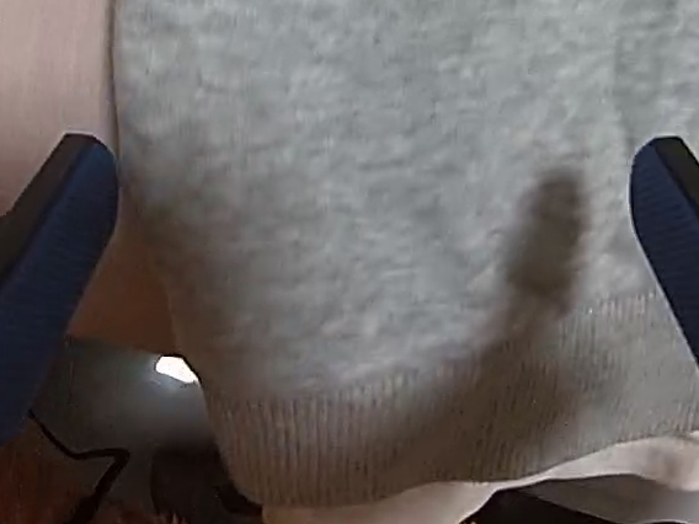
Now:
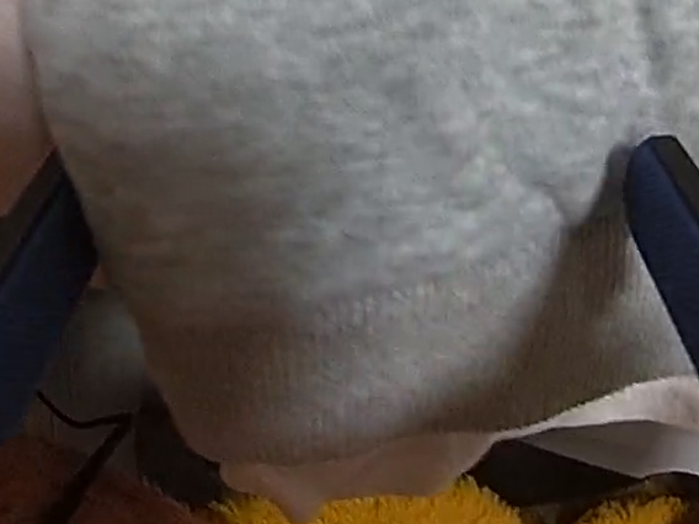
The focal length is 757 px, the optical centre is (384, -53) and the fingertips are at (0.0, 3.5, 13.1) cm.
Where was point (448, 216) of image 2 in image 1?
[463, 313]
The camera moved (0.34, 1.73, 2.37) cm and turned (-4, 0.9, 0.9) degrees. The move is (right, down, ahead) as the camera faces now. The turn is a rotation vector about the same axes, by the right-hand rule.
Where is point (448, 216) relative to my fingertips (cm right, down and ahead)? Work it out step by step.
Same point in image 1: (463, 313)
Lens distortion: too large to triangulate
Depth by eye: about 10.0 cm
Right of the camera: about 0.9 cm
Down from the camera: about 3.7 cm
From the fingertips = (right, down, depth) - fingertips = (0.9, 3.7, 10.0) - (0.0, 3.5, 13.1) = (0.9, 0.2, -3.1) cm
Between the fingers? maybe
